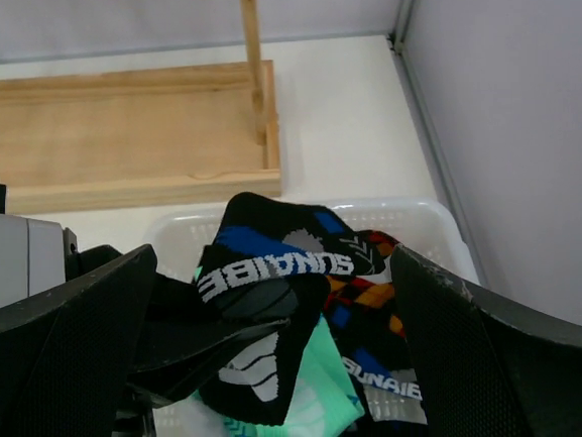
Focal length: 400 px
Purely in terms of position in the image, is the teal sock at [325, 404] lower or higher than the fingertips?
lower

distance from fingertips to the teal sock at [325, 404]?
about 9.7 inches

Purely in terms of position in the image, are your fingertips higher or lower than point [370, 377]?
higher

